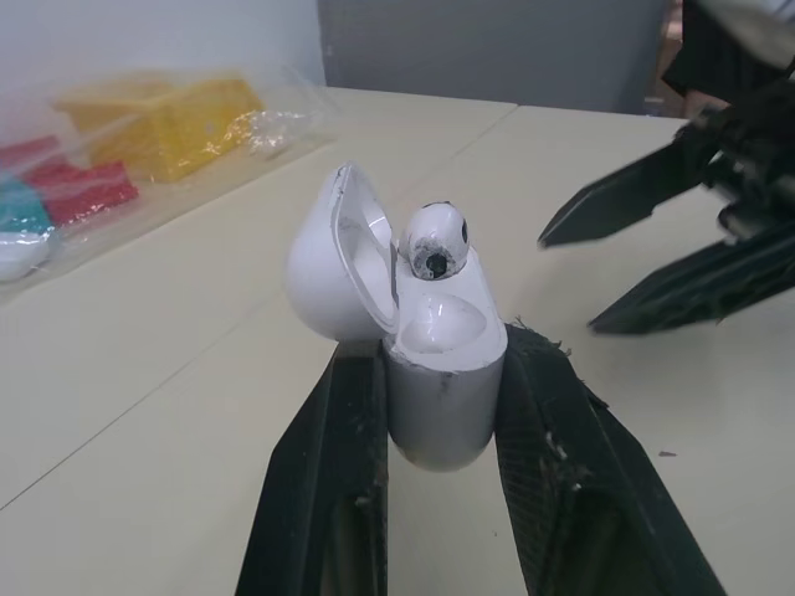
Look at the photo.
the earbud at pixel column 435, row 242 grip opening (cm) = 1.3
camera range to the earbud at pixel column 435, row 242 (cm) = 9.0
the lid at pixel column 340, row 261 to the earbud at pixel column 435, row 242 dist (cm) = 2.4
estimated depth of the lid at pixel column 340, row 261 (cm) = 7.3
